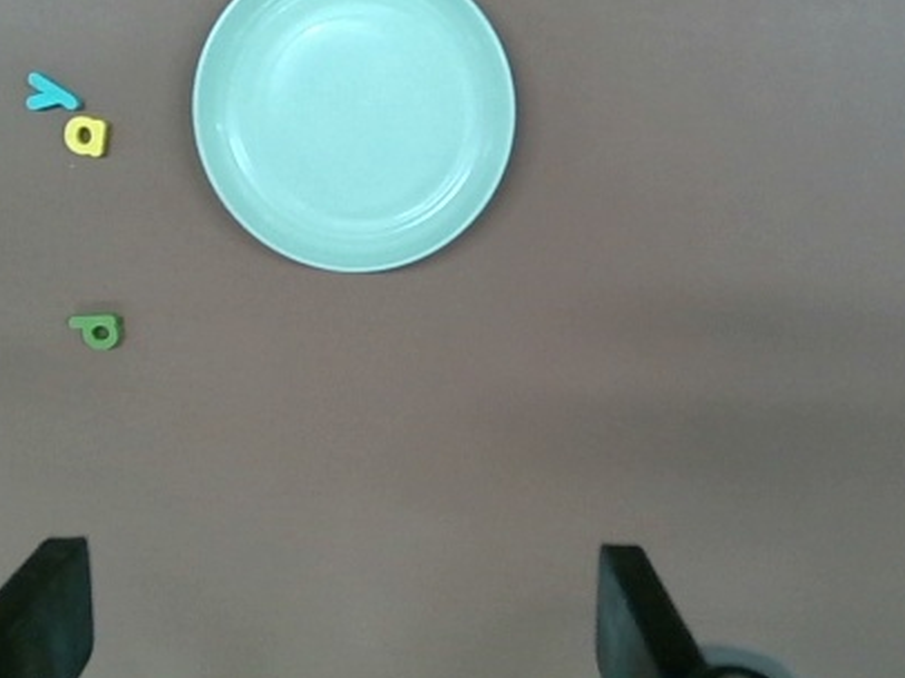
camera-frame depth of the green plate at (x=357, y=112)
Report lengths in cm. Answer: 55.3 cm.
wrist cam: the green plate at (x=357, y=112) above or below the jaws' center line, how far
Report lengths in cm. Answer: Up: 10.1 cm.
